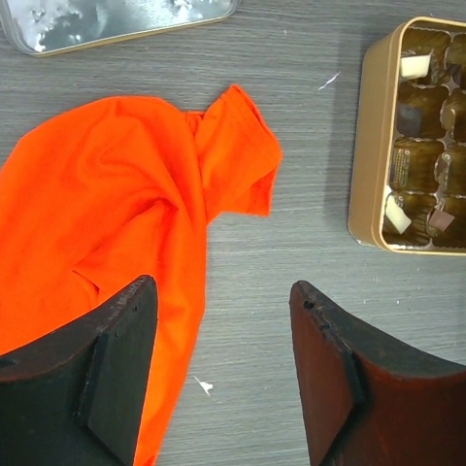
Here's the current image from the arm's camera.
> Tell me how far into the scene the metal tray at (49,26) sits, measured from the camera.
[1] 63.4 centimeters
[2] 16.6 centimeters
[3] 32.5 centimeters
3
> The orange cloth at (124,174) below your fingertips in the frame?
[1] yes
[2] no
2
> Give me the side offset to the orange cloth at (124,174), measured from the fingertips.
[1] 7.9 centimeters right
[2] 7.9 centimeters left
2
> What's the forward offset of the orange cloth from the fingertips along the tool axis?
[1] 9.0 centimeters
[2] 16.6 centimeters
2
